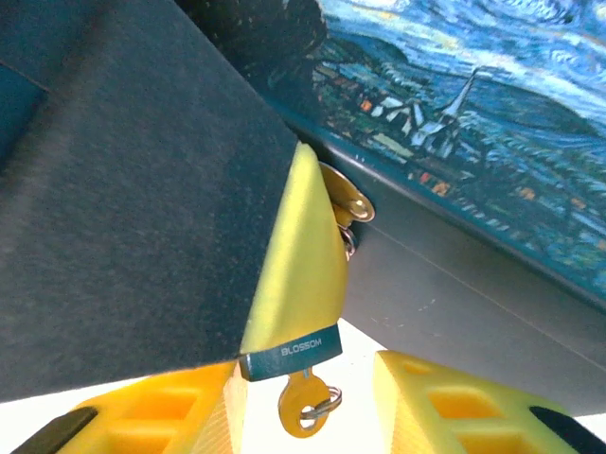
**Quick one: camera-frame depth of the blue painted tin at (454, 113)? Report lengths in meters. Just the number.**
0.08

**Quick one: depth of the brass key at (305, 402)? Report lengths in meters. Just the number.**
0.09

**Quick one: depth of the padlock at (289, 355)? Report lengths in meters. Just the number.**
0.08

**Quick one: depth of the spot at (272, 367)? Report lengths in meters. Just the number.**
0.08

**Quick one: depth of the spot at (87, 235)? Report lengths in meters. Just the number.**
0.04

